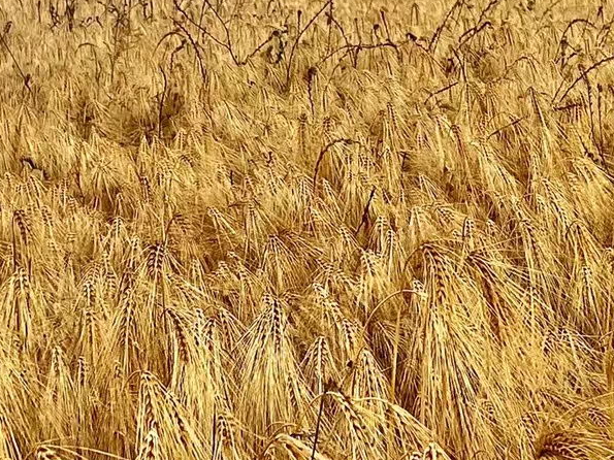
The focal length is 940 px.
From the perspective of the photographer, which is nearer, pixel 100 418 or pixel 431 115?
pixel 100 418

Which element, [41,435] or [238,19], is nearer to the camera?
[41,435]

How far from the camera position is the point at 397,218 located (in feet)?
11.2

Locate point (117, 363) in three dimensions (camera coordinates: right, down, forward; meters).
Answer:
(-0.50, 0.35, 2.48)

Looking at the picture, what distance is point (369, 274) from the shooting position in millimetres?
2912

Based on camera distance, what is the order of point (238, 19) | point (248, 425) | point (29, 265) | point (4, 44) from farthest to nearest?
point (238, 19) > point (4, 44) > point (29, 265) > point (248, 425)

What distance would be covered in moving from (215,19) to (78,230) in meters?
5.66

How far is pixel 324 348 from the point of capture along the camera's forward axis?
2.39 metres

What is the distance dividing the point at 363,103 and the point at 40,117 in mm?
1810

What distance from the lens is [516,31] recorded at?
7.35 metres

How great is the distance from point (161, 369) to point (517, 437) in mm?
949

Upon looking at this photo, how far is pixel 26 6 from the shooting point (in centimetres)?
1005

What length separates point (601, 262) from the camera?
9.96 ft

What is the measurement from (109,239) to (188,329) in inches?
42.1

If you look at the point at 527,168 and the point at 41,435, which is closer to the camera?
the point at 41,435

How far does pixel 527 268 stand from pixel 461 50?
11.6 ft

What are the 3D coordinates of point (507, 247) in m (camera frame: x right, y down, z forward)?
(0.69, 0.06, 3.27)

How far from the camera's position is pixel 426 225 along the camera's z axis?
3131mm

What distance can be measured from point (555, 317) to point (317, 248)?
0.84 m

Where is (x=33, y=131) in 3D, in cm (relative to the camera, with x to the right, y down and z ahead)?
(-140, -51, 478)

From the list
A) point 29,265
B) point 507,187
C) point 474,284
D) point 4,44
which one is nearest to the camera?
point 474,284

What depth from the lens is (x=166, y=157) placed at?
4314mm

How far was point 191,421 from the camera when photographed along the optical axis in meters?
2.07
